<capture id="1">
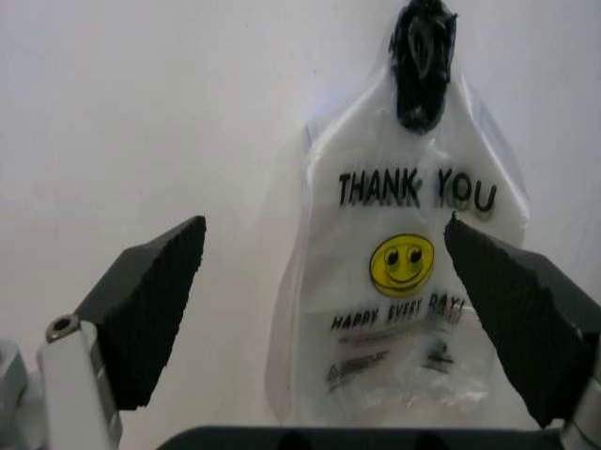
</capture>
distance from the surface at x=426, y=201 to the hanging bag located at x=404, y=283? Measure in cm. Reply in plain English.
~9.1 centimeters

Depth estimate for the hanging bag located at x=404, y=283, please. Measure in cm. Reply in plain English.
Maybe 43.2 centimeters.

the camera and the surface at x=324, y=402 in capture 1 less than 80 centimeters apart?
Yes.

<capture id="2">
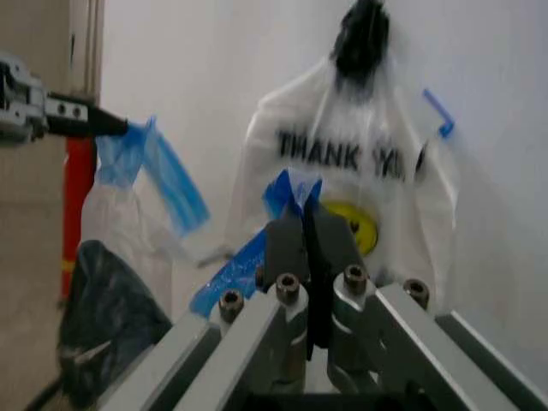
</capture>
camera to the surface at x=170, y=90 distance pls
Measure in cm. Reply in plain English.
Roughly 73.4 centimeters from the viewpoint.

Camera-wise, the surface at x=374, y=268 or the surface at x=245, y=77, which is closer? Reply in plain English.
The surface at x=374, y=268 is closer.

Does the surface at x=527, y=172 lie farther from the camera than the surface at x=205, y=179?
No.

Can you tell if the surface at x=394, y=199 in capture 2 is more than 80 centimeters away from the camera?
No.

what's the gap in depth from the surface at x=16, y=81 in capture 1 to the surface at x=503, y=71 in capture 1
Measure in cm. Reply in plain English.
Depth difference is 10.5 centimeters.

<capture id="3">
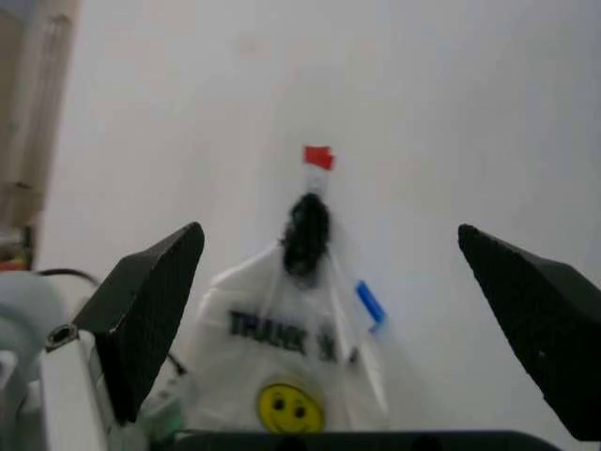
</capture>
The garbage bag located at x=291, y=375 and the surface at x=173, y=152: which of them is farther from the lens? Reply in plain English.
the surface at x=173, y=152

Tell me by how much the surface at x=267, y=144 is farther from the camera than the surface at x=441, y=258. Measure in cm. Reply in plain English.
Looks like 15.1 centimeters.

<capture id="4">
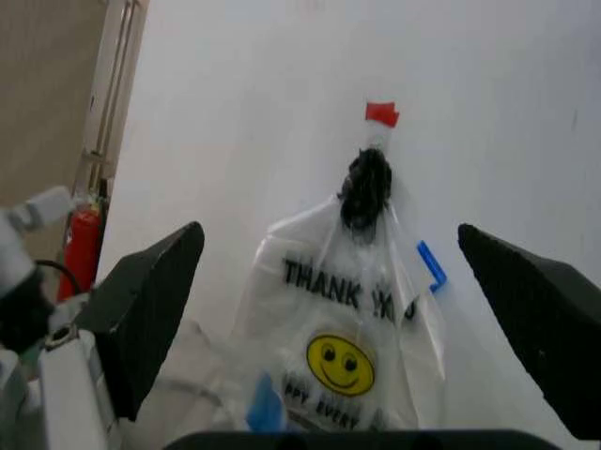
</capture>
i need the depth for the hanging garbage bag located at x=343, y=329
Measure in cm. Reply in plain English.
48.7 centimeters.

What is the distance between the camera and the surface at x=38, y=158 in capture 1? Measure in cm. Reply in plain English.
That's 37.2 centimeters.

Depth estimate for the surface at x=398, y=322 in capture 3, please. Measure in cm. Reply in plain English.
Depth: 47.9 centimeters.

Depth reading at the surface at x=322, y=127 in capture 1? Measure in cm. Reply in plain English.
37.1 centimeters from the camera.

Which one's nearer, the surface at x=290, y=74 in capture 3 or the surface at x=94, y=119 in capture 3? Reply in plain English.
It's the surface at x=290, y=74 in capture 3.

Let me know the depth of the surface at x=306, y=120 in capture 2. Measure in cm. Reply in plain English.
Its depth is about 46.5 centimeters.

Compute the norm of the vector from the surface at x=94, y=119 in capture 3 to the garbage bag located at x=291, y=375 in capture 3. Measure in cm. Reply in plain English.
About 79.4 centimeters, straight-line.

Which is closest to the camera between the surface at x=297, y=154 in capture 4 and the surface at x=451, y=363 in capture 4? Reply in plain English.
The surface at x=451, y=363 in capture 4 is nearer.

